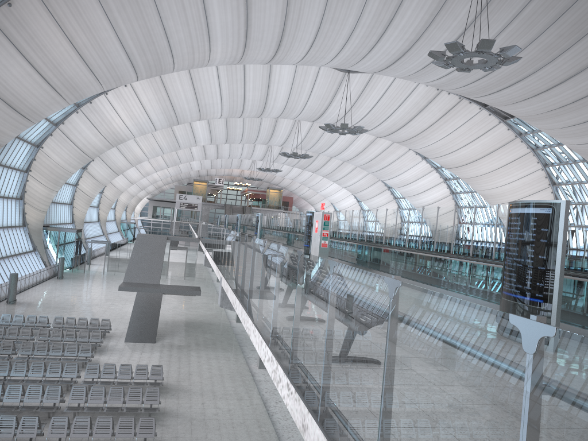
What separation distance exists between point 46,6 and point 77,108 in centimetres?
1845

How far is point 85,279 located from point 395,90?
31.3m

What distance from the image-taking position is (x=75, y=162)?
144 feet

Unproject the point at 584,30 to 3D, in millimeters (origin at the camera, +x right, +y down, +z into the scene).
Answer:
(15371, -10050, 26965)

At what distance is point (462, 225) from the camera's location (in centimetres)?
1351

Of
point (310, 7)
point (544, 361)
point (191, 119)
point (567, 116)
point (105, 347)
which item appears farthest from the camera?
point (191, 119)

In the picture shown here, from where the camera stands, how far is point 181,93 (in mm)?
41952

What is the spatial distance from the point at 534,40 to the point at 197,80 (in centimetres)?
2482

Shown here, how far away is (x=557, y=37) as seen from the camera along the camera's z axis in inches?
1084

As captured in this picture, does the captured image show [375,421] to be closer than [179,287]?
Yes

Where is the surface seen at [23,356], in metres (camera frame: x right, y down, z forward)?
(-10.97, 5.50, 20.64)

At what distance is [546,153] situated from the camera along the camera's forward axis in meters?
45.8

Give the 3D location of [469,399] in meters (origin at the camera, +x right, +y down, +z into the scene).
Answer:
(0.57, 0.58, 1.66)

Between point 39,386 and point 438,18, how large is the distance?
2474 cm

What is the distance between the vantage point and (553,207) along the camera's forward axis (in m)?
6.39

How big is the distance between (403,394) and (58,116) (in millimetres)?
41141

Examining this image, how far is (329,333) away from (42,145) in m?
42.5

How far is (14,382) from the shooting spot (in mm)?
16445

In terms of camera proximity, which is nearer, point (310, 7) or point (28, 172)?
point (310, 7)

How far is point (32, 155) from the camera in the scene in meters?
40.3

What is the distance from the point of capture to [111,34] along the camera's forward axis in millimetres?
24318

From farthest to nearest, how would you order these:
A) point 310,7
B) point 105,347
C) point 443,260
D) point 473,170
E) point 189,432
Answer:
1. point 473,170
2. point 310,7
3. point 105,347
4. point 189,432
5. point 443,260

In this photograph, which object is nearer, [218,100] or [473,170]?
[218,100]
